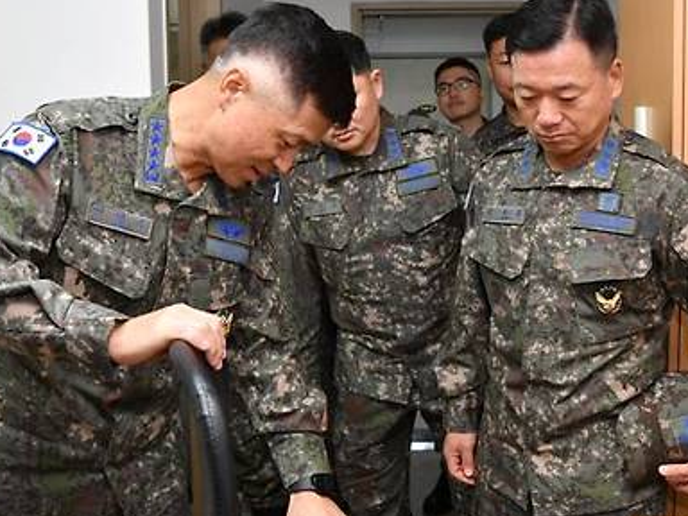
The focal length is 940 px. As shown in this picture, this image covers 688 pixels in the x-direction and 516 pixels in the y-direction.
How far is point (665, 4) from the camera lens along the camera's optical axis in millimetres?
1823

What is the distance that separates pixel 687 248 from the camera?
150cm

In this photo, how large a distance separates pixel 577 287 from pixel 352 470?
103 cm

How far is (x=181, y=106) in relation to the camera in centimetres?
136

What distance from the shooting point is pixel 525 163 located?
1744mm

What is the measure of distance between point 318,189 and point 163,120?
105cm

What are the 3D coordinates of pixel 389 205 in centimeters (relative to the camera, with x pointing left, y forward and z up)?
(-11, 234, 13)

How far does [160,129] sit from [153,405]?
1.39 ft

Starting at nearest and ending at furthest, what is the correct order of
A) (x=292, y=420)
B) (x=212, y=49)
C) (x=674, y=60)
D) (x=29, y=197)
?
(x=29, y=197) < (x=292, y=420) < (x=674, y=60) < (x=212, y=49)

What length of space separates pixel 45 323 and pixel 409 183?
4.67 ft

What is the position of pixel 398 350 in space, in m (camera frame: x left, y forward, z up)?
(-0.14, 2.36, -0.23)

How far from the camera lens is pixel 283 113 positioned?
1243mm

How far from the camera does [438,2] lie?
15.4 feet

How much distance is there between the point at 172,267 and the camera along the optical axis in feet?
4.51

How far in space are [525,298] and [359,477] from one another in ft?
3.12

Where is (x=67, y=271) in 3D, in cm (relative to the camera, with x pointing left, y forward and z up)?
(38, 129, -2)

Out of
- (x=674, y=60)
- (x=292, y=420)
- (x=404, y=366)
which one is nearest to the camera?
(x=292, y=420)

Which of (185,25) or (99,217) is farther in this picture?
(185,25)

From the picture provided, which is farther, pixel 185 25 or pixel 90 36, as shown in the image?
pixel 185 25

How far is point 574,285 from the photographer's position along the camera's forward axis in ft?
5.19

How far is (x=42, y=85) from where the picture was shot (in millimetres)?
2112

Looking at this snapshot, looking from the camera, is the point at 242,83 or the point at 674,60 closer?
the point at 242,83

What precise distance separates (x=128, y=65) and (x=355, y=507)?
4.02 feet
